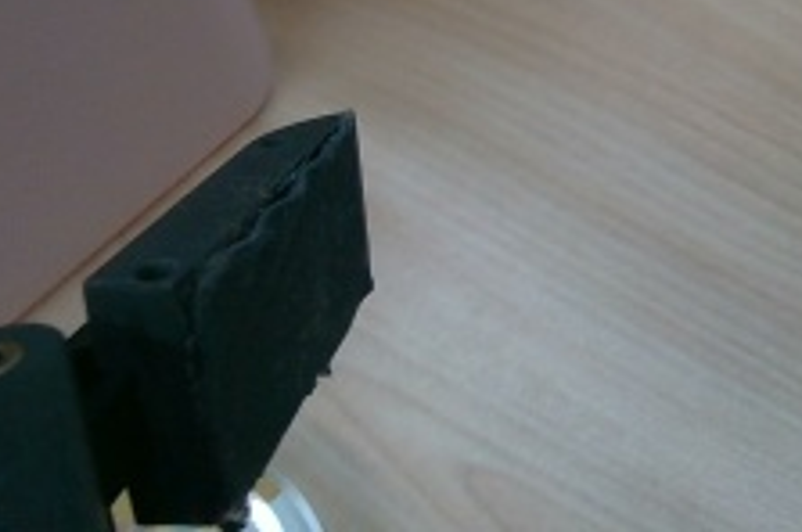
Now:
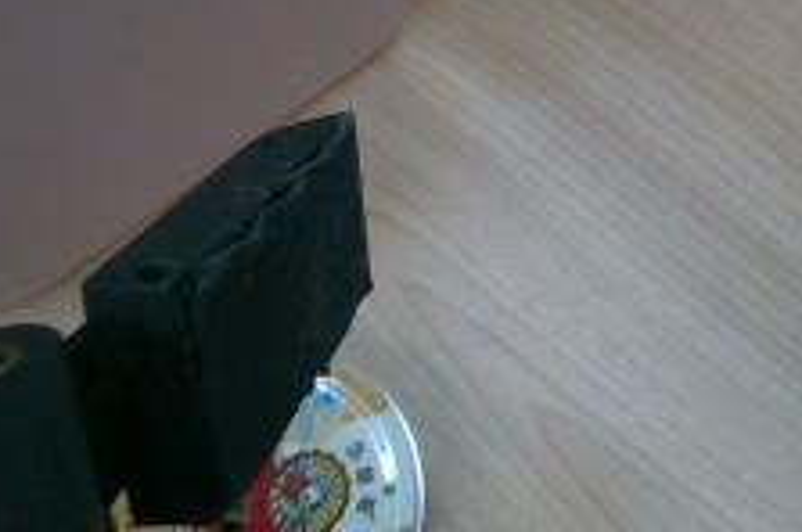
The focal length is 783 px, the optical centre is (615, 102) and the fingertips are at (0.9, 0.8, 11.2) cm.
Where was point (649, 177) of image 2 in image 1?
[556, 200]
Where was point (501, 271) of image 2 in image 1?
[407, 324]
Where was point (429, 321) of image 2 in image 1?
[334, 393]
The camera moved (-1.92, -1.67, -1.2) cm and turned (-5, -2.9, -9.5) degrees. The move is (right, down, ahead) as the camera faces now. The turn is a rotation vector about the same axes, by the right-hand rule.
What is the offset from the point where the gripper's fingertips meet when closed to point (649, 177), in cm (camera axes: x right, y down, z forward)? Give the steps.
In image 1: (556, 200)
Lens distortion: small
With the camera's turn undone = (556, 200) rotated by (5, 2.9, 9.5) degrees = (586, 124)
Shift in x = 586 - 649 = -63 px
Pixels from centre = 586 - 615 = -29 px
Depth = (focal length * move right - pixels from centre * move ahead) / shift = (783 * (-1.92) - (-29) * (-1.2)) / (-63) = (-1503.36 - 34.8) / (-63) = -1538.16 / (-63) = 24.4 cm
Right of the camera = (x - centre x) * depth / focal length = (649 - 615) * 24.4 / 783 = 1.1 cm
Down from the camera = (y - centre y) * depth / focal length = (177 - 102) * 24.4 / 783 = 2.3 cm
Offset = (right, down, depth) - fingertips = (1.1, 2.3, 24.4) - (0.9, 0.8, 11.2) = (0.2, 1.5, 13.2) cm
Between the fingers? no
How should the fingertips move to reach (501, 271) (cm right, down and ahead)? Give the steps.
In image 1: (407, 324)
Lens distortion: small
With the camera's turn undone = (407, 324) rotated by (5, 2.9, 9.5) degrees = (425, 217)
Shift in x = 425 - 501 = -76 px
Pixels from centre = 425 - 615 = -190 px
Depth = (focal length * move right - pixels from centre * move ahead) / shift = (783 * (-1.92) - (-190) * (-1.2)) / (-76) = (-1503.36 - 228) / (-76) = -1731.36 / (-76) = 22.8 cm
Right of the camera = (x - centre x) * depth / focal length = (501 - 615) * 22.8 / 783 = -3.3 cm
Down from the camera = (y - centre y) * depth / focal length = (271 - 102) * 22.8 / 783 = 4.9 cm
Offset = (right, down, depth) - fingertips = (-3.3, 4.9, 22.8) - (0.9, 0.8, 11.2) = (-4.2, 4.1, 11.6) cm
Between the fingers? no
